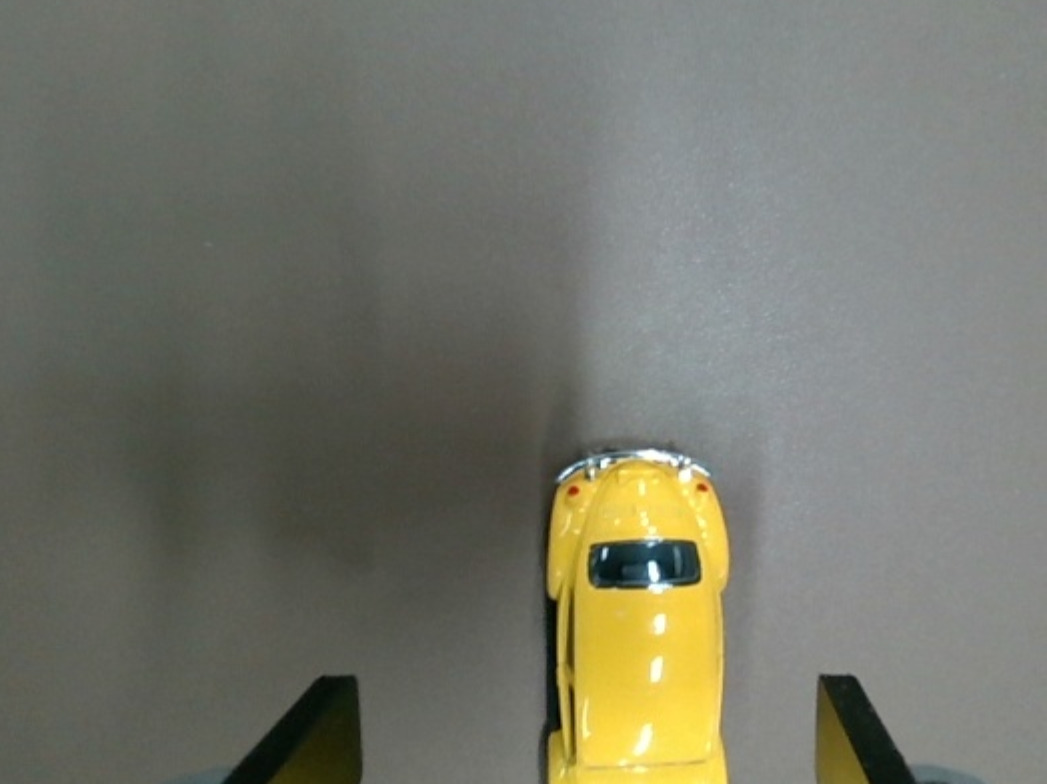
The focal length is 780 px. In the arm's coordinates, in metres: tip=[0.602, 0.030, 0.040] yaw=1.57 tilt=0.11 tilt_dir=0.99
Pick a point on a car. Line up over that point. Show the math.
Car: pixel (637, 683)
Spot straight below the gripper: (589, 673)
Offset right in the image ≈ 0.011 m
Offset up in the image ≈ -0.002 m
Image right, in the arm's axes = (cos(yaw), sin(yaw)) = (cos(1.57), sin(1.57)) = (0.001, 1.000)
Image up, in the arm's axes = (-sin(yaw), cos(yaw)) = (-1.000, 0.001)
Move = offset right · image right + offset up · image up = 0.011 · (0.001, 1.000) + (-0.002) · (-1.000, 0.001) = (0.002, 0.011) m
Target = tip + move = (0.602, 0.030) + (0.002, 0.011) = (0.604, 0.041) m
Distance to move = √(0.002² + 0.011²) = 0.011 m
Lined up before the move (within 0.02 m)? 0.011 < 0.02, so yes
